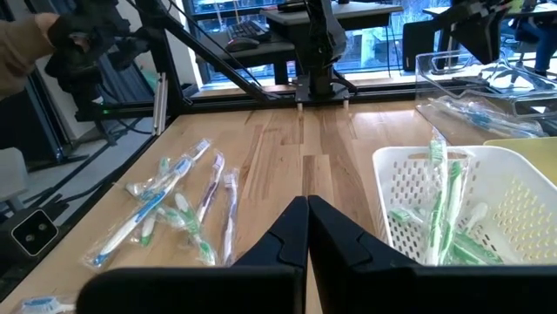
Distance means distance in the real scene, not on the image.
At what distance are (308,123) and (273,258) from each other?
546mm

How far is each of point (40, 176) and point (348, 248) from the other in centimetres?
280.2

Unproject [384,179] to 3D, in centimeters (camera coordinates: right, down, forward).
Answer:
(11.8, 2.7, 33.3)

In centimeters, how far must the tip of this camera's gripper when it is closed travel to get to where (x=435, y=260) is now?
18.2

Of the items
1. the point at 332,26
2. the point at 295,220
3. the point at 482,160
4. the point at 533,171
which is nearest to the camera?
the point at 295,220

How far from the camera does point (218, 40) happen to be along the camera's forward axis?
1083 millimetres

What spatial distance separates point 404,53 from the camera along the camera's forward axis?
3.135m

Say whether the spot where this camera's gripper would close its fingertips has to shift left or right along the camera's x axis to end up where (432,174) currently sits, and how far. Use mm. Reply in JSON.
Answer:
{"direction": "right", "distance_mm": 140}

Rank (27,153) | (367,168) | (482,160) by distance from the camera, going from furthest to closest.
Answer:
(27,153), (367,168), (482,160)

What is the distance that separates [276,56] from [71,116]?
2.433m

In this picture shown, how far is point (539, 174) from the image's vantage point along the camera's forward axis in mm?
257

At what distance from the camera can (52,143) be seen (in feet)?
7.532

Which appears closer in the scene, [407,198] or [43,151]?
[407,198]

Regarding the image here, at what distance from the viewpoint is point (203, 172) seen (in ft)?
1.539

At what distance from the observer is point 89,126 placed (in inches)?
107.80

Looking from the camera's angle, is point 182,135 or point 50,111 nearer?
point 182,135

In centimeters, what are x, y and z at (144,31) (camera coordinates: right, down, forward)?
(-30.3, -27.1, 60.9)

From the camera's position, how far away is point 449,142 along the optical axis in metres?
0.481

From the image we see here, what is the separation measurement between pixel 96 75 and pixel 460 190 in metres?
0.815

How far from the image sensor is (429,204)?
26.7 centimetres

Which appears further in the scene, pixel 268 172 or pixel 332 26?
pixel 332 26

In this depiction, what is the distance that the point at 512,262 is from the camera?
276 mm

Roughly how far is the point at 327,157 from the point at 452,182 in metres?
0.217

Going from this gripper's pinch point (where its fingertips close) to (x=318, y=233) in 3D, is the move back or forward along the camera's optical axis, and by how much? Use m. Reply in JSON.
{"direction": "back", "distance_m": 0.028}

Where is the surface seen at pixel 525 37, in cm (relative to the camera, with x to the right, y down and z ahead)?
(208.8, -102.6, 242.4)

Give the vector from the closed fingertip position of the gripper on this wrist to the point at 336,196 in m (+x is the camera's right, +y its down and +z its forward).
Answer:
(0.062, 0.037, 0.282)

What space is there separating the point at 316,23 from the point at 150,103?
46.5 cm
